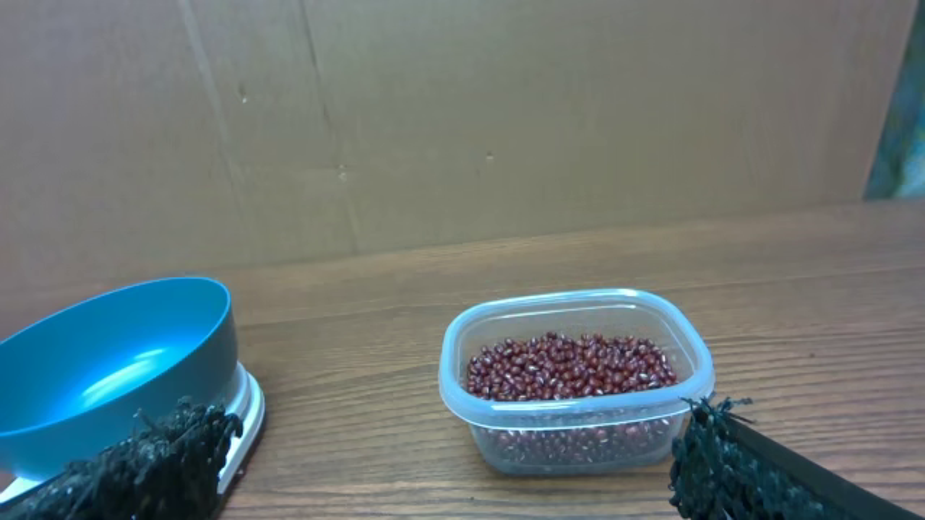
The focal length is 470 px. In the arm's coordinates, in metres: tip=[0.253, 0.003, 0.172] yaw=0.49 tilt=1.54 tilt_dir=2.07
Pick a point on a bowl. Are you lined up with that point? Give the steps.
Bowl: pixel (570, 435)
Where the gripper would land, going straight down: below the image
Error right in the image ≈ 0.044 m
Error up in the image ≈ 0.116 m
Image right, in the arm's axes = (cos(yaw), sin(yaw)) = (cos(0.49), sin(0.49)) = (0.882, 0.471)
Image up, in the arm's axes = (-sin(yaw), cos(yaw)) = (-0.471, 0.882)
Move = error right · image right + error up · image up = 0.044 · (0.882, 0.471) + 0.116 · (-0.471, 0.882) = (-0.016, 0.123) m
New position = tip + move = (0.253, 0.003) + (-0.016, 0.123) = (0.237, 0.126) m
Distance to move = √((-0.016)² + 0.123²) = 0.124 m
Lined up (within 0.02 m)? 0.124 ≥ 0.02, so no
